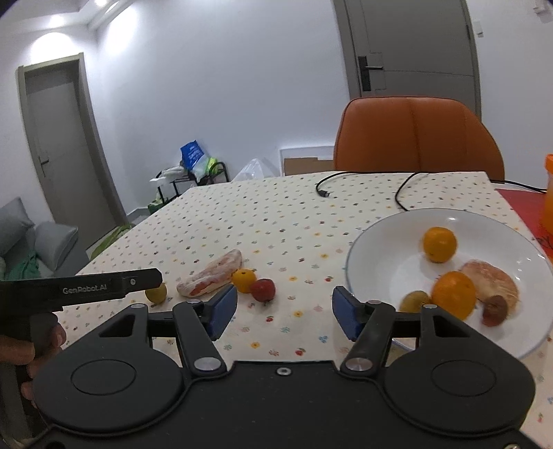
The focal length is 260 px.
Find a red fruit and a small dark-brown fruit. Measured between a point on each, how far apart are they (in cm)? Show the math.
Red fruit: pixel (263, 290), depth ~ 23.8 cm
Small dark-brown fruit: pixel (496, 309), depth ~ 14.5 cm
Offset across the image ~ 18.7 cm
Depth offset = 23.8 - 14.5 = 9.3 cm
Total distance = sqrt(offset across the image**2 + depth offset**2) = sqrt(18.7**2 + 9.3**2) = 20.9 cm
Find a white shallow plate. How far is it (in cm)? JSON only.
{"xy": [386, 265], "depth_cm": 24.0}
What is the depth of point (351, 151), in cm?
55.4
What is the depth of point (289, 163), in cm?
175.5
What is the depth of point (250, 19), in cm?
133.1
